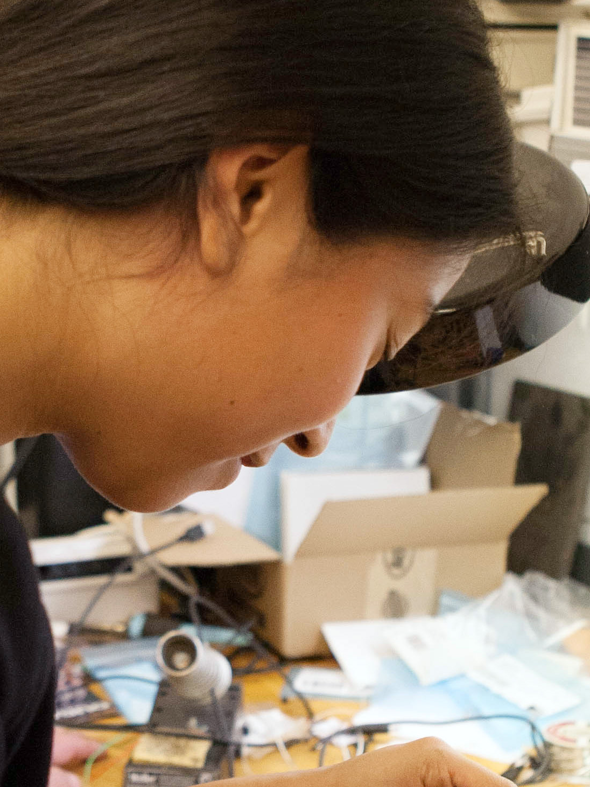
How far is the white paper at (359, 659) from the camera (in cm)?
143.9
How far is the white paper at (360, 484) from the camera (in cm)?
147.6
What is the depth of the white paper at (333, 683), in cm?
139.3
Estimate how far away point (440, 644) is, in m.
1.43
